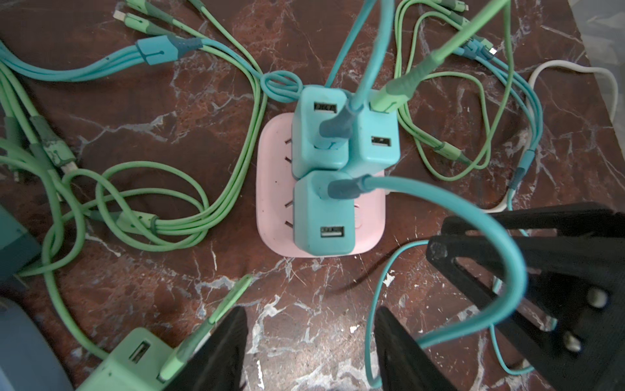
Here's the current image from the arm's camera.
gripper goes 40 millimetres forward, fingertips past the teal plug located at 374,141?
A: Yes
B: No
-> B
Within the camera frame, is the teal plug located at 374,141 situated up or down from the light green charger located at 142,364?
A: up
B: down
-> A
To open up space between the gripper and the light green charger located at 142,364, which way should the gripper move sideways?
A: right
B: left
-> A
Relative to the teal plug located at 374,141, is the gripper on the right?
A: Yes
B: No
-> B
